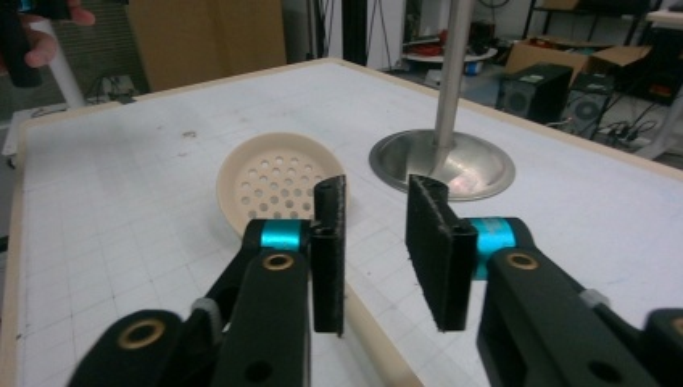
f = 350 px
- I'd like the distance from the camera to the point at [76, 324]. Use centimetres.
- Depth: 21.5cm.
- I'd like the distance from the camera to the point at [203, 213]. Use centimetres.
- Depth: 30.6cm.
- I'd like the distance from the camera to the point at [554, 163]. Use centimetres.
- Depth: 35.5cm.
